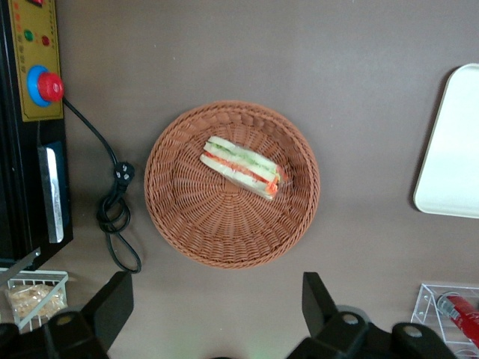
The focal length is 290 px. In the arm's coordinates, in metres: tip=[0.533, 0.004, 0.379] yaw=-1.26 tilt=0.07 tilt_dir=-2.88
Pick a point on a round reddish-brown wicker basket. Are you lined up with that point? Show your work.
Round reddish-brown wicker basket: pixel (217, 232)
Going straight down, the gripper lands at: (233, 173)
Offset right in the image ~ -0.035 m
Offset up in the image ~ -0.132 m
Image right, in the arm's axes = (cos(yaw), sin(yaw)) = (cos(-1.26), sin(-1.26)) = (0.306, -0.952)
Image up, in the arm's axes = (-sin(yaw), cos(yaw)) = (0.952, 0.306)
Move = offset right * image right + offset up * image up = -0.035 * (0.306, -0.952) + (-0.132) * (0.952, 0.306) = (-0.136, -0.007) m
New position = tip + move = (0.533, 0.004) + (-0.136, -0.007) = (0.397, -0.003) m
Distance to move = sqrt((-0.136)**2 + (-0.007)**2) = 0.136 m
Lined up (within 0.02 m)? 0.136 >= 0.02, so no
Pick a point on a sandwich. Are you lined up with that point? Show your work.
Sandwich: pixel (242, 167)
Going straight down, the gripper lands at: (233, 173)
Offset right in the image ~ 0.015 m
Offset up in the image ~ 0.011 m
Image right, in the arm's axes = (cos(yaw), sin(yaw)) = (cos(-1.26), sin(-1.26)) = (0.306, -0.952)
Image up, in the arm's axes = (-sin(yaw), cos(yaw)) = (0.952, 0.306)
Move = offset right * image right + offset up * image up = 0.015 * (0.306, -0.952) + 0.011 * (0.952, 0.306) = (0.015, -0.011) m
New position = tip + move = (0.533, 0.004) + (0.015, -0.011) = (0.548, -0.007) m
Distance to move = sqrt(0.015**2 + (-0.011)**2) = 0.019 m
Lined up (within 0.02 m)? 0.019 < 0.02, so yes
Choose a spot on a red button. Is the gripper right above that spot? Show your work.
Red button: pixel (46, 87)
Going straight down, the gripper lands at: (233, 173)
Offset right in the image ~ -0.266 m
Offset up in the image ~ 0.130 m
Image right, in the arm's axes = (cos(yaw), sin(yaw)) = (cos(-1.26), sin(-1.26)) = (0.306, -0.952)
Image up, in the arm's axes = (-sin(yaw), cos(yaw)) = (0.952, 0.306)
Move = offset right * image right + offset up * image up = -0.266 * (0.306, -0.952) + 0.130 * (0.952, 0.306) = (0.042, 0.293) m
New position = tip + move = (0.533, 0.004) + (0.042, 0.293) = (0.575, 0.297) m
Distance to move = sqrt(0.042**2 + 0.293**2) = 0.296 m
Lined up (within 0.02 m)? 0.296 >= 0.02, so no
